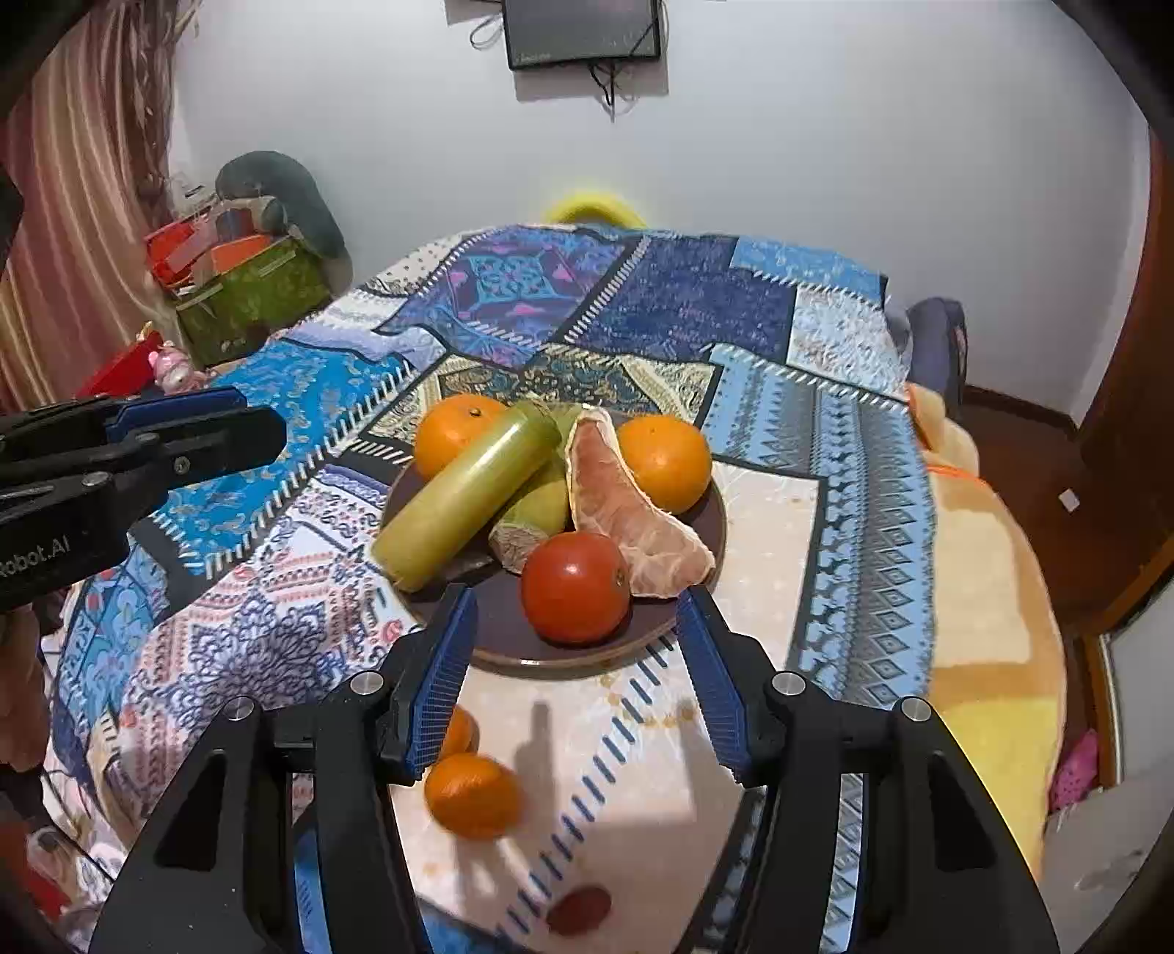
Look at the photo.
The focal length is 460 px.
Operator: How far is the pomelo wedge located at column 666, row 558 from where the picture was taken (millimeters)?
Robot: Its depth is about 204 mm.
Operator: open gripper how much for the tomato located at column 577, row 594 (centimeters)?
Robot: My estimate is 4.6 cm.
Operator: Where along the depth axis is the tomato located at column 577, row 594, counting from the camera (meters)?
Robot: The camera is 0.181 m from the tomato located at column 577, row 594.
